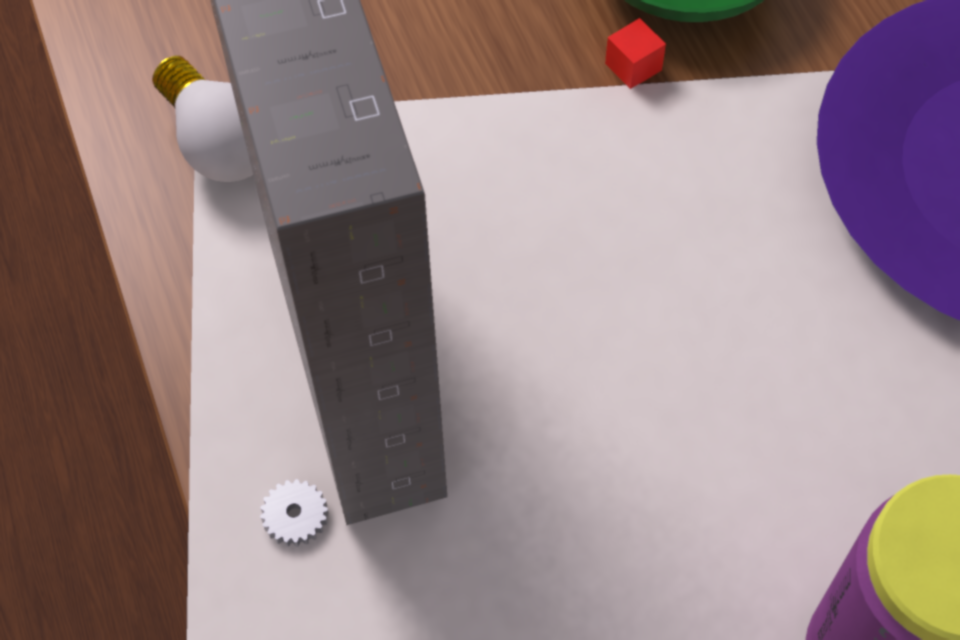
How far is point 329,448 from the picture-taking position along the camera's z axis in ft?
2.33

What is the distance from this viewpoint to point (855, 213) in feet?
2.85

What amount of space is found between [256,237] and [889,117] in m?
0.39

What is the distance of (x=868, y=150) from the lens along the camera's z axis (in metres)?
0.90

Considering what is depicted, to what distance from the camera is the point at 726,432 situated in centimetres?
82.1

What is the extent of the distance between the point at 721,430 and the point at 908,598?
0.703ft

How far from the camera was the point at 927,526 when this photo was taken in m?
0.63

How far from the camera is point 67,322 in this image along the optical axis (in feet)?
5.64

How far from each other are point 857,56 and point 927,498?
37.2cm

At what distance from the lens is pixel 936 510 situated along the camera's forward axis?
2.092 ft

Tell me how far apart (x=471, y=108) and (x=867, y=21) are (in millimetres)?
262

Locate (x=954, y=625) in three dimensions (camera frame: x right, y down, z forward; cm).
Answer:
(19.3, 12.4, 61.3)

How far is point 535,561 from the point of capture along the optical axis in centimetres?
78.6

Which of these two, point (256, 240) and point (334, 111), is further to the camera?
point (256, 240)

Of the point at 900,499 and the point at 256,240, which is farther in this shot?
the point at 256,240

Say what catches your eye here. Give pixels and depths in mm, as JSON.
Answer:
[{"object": "box", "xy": [344, 240], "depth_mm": 562}, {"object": "cube", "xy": [635, 53], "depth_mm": 917}]

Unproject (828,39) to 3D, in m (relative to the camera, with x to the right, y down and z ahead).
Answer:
(0.221, -0.178, 0.956)
